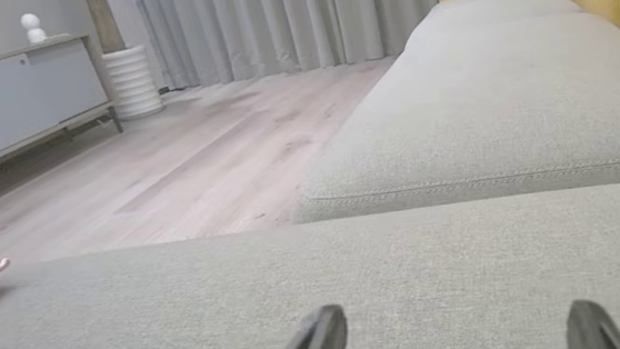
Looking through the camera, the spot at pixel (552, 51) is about 0.92 metres away.
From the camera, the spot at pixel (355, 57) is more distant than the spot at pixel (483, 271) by 3.49 metres.
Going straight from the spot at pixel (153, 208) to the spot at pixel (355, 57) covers 2.23 metres.
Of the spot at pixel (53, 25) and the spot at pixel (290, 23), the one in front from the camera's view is the spot at pixel (53, 25).
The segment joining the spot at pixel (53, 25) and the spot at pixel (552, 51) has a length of 2.99 metres.
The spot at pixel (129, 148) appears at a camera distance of 2.83 metres.
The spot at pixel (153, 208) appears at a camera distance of 1.90 metres.
